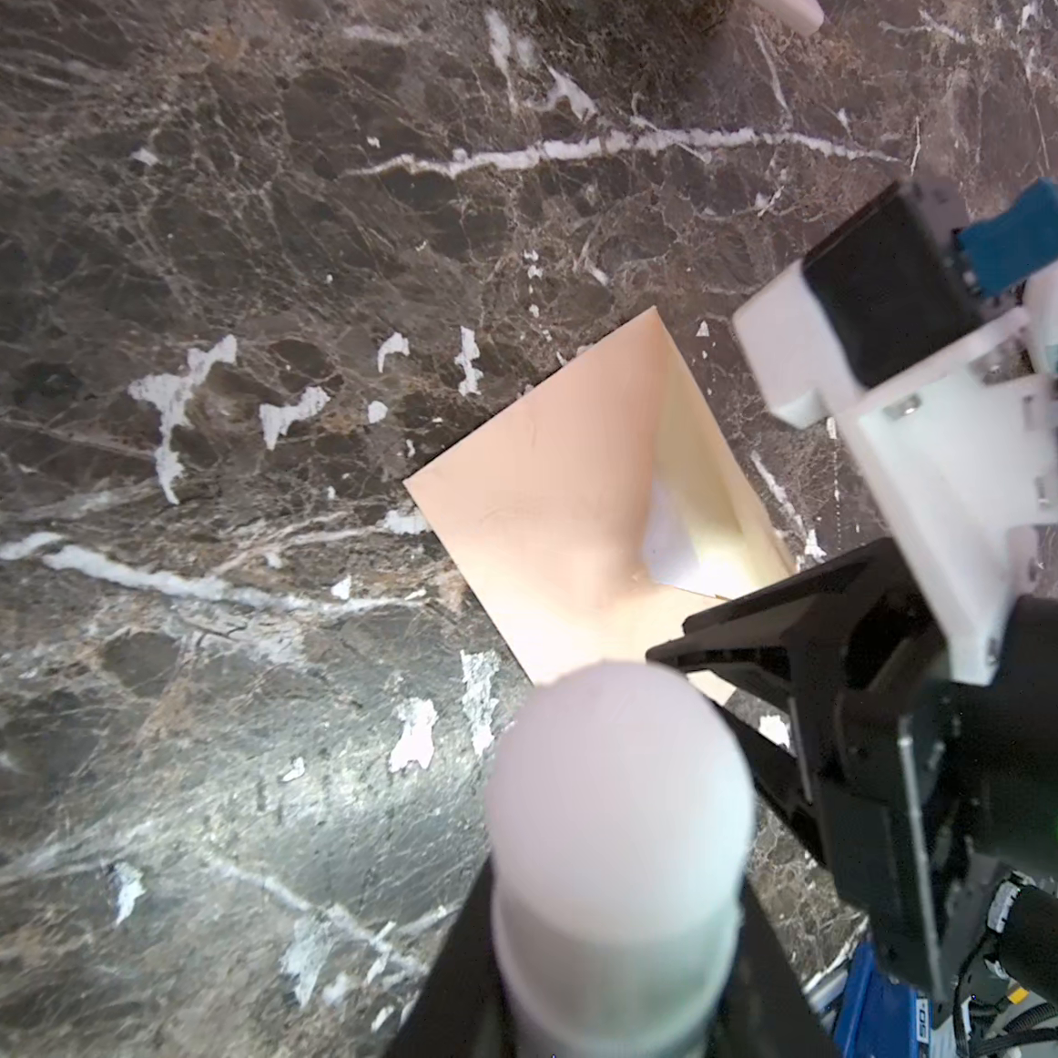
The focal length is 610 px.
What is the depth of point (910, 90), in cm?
32.0
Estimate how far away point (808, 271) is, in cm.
12.4
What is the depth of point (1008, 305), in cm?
11.6
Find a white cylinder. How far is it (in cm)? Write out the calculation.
Location: (621, 813)
Opposite edges: (492, 860), (746, 860)
Size in pixels = 746 - 492 = 254 px
True size: about 2.2 cm
Distance = focal length * true size / size in pixels = 610 * 2.2 / 254 = 5.3 cm
